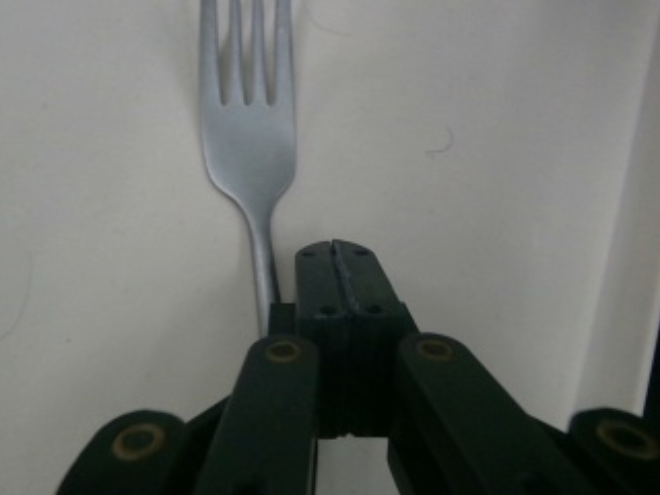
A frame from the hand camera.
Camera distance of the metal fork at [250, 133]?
4.6 inches

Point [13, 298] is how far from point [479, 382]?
3.8 inches

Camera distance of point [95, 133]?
4.1 inches

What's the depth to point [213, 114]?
4.5 inches

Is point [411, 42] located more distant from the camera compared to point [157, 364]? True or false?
True

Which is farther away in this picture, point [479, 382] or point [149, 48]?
Point [149, 48]

